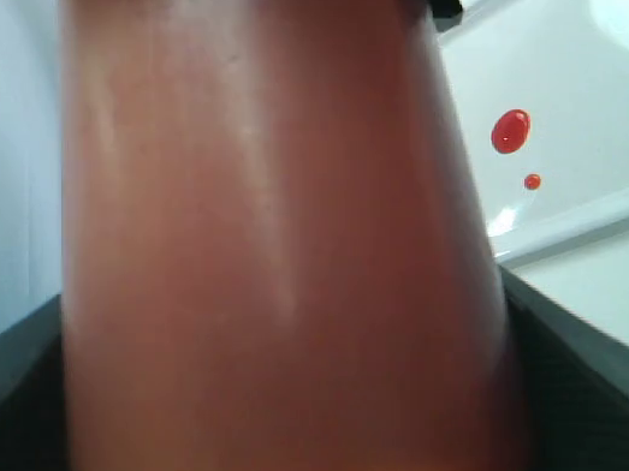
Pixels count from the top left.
1. Can you tell whether the blob is broader than 16 mm? Reply YES or NO.
YES
